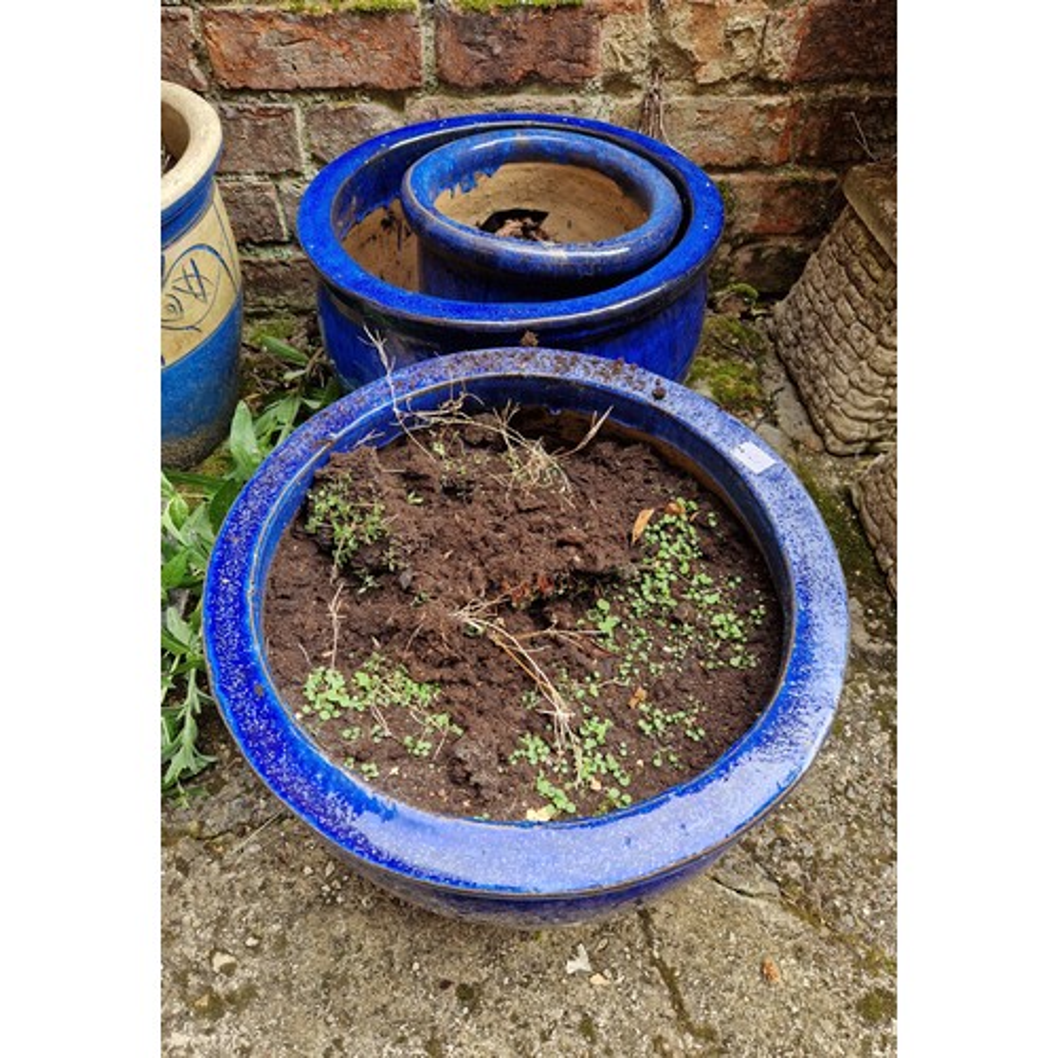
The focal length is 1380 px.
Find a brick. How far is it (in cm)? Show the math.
Pixel: (314, 49)
Edge pixels: (206, 45), (422, 53)
Apparent size = √((422 − 206)² + (53 − 45)²) = 216 px
Physical size ≈ 22.1 cm
Distance = focal length × physical size ÷ apparent size = 1380 × 22.1 ÷ 216 = 141.2 cm
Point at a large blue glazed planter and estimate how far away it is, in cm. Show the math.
Pixel: (572, 845)
Edge pixels: (216, 680), (845, 635)
Apparent size = √((845 − 216)² + (680 − 635)²) = 631 px
Physical size ≈ 43.7 cm
Distance = focal length × physical size ÷ apparent size = 1380 × 43.7 ÷ 631 = 95.6 cm
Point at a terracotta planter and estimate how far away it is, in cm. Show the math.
Pixel: (195, 284)
Edge pixels: (187, 89), (195, 462)
Apparent size = √((195 − 187)² + (462 − 89)²) = 373 px
Physical size ≈ 37.1 cm
Distance = focal length × physical size ÷ apparent size = 1380 × 37.1 ÷ 373 = 137.3 cm
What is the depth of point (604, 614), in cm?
107.8
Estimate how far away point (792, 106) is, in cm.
150.9
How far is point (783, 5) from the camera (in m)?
1.43
